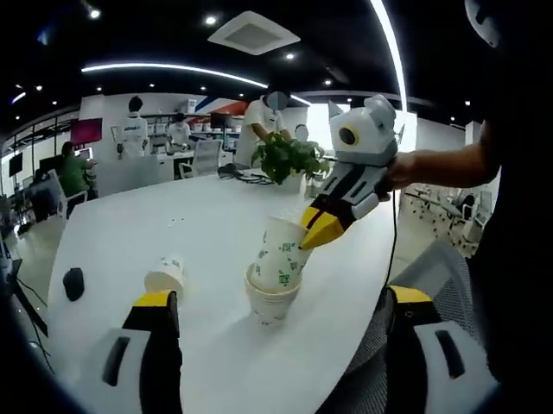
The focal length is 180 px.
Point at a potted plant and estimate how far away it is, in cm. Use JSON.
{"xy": [287, 159], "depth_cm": 81.9}
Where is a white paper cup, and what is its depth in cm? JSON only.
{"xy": [270, 306], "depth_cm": 20.3}
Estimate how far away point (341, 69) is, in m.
3.330
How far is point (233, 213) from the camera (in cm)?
64.9
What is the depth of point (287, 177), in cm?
91.1
